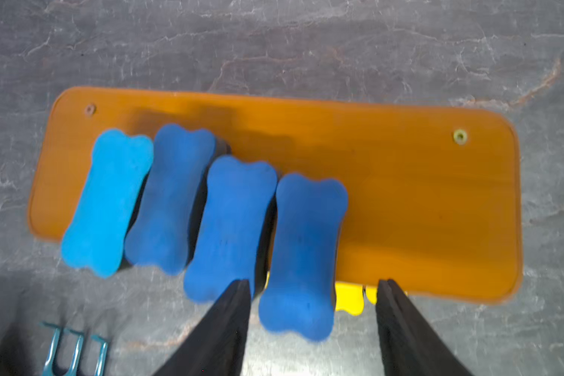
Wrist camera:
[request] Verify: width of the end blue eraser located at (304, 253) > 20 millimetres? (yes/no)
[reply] Yes
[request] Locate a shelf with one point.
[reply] (416, 187)
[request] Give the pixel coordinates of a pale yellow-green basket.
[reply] Not in the image
